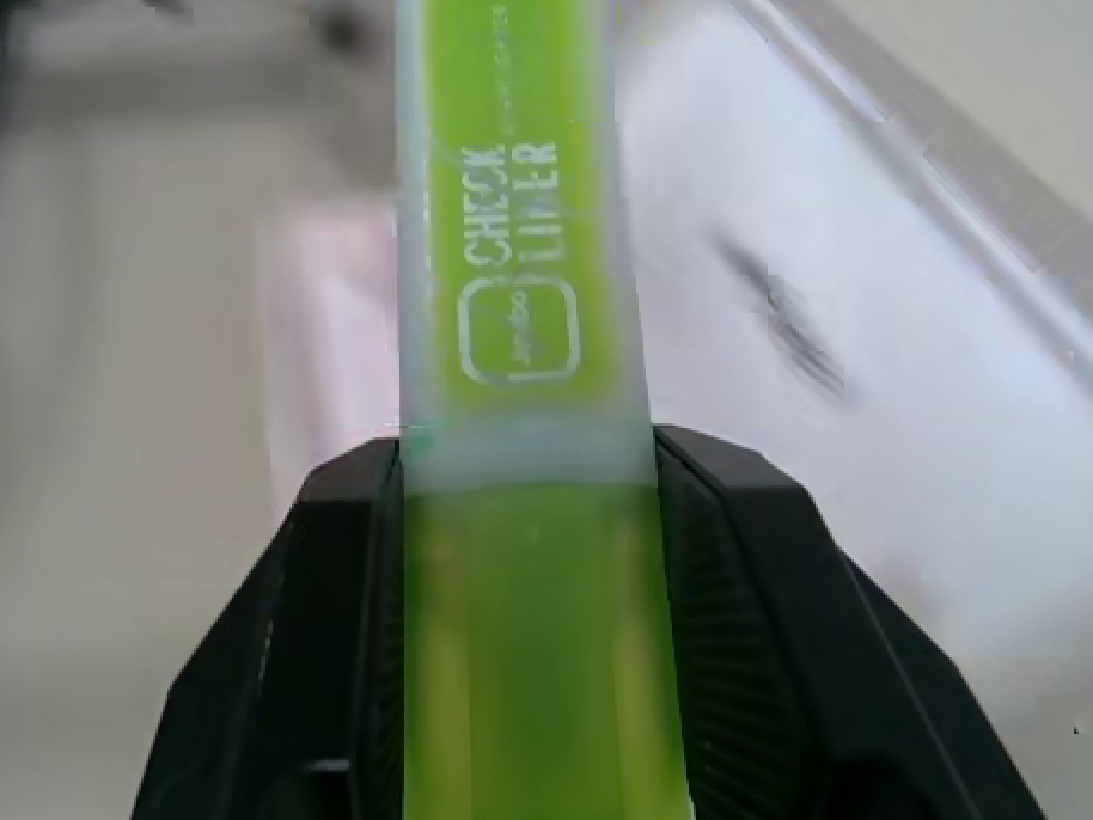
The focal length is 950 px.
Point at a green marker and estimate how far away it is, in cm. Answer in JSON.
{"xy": [544, 718], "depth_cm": 8.3}
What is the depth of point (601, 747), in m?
0.083
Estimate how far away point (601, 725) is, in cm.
8.3
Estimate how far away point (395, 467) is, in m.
0.091
